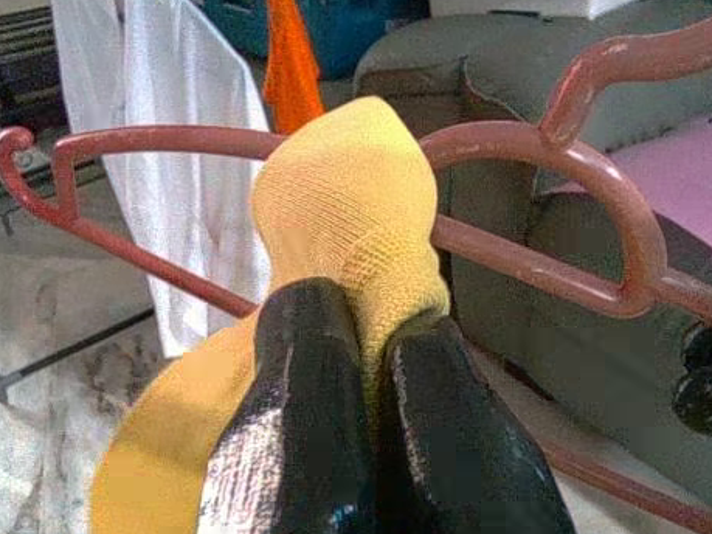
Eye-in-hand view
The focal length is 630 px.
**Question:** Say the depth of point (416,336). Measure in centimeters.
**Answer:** 7.4 cm.

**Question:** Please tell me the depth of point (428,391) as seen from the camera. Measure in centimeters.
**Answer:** 6.7 cm.

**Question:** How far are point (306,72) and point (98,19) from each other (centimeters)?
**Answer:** 24.9 cm.

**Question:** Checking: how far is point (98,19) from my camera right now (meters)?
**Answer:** 0.674 m.

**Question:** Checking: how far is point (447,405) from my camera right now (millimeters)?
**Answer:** 65 mm.

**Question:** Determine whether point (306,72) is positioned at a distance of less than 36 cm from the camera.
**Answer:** No.

